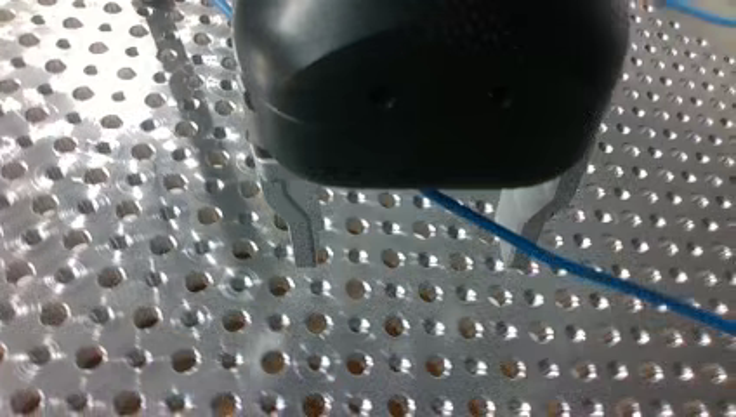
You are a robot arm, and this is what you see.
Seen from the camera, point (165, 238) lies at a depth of 19.4cm.
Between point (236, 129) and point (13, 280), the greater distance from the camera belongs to point (236, 129).
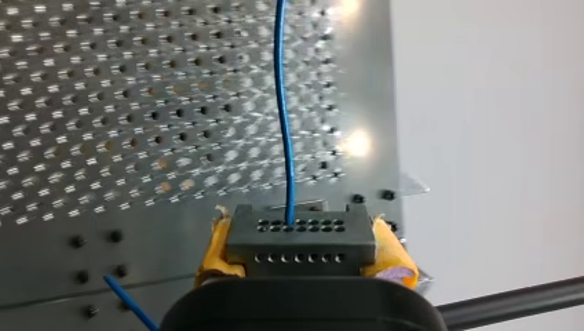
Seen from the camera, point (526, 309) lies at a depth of 45.5cm.
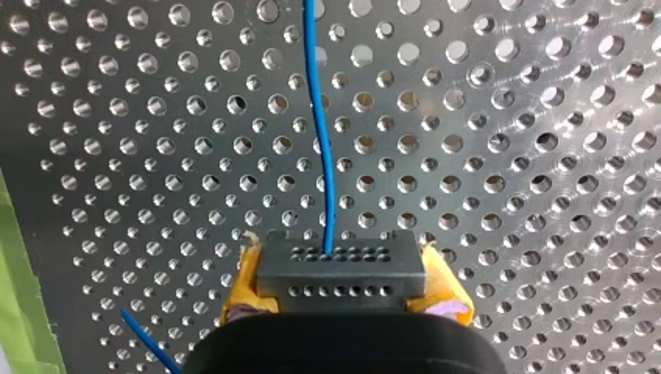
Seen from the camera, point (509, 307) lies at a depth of 25.1cm.
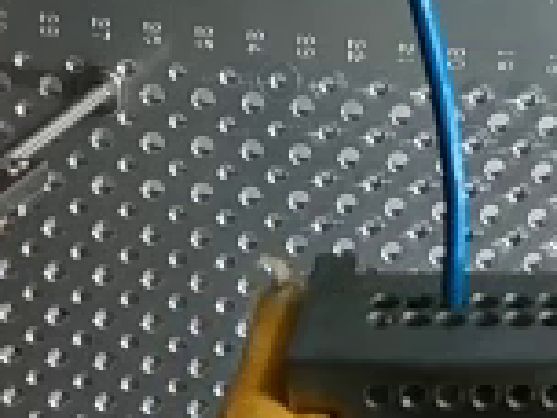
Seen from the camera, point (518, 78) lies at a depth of 43.0cm.
